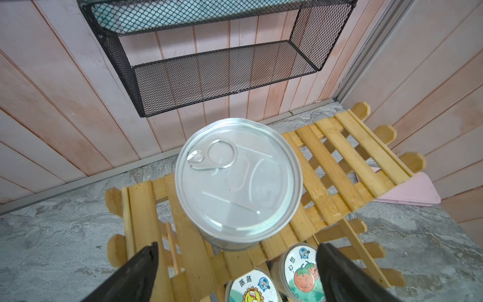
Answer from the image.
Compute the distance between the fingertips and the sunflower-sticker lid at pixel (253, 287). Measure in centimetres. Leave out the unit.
22.3
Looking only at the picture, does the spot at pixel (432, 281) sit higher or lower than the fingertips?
lower
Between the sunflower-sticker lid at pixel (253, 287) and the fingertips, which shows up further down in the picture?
the sunflower-sticker lid at pixel (253, 287)
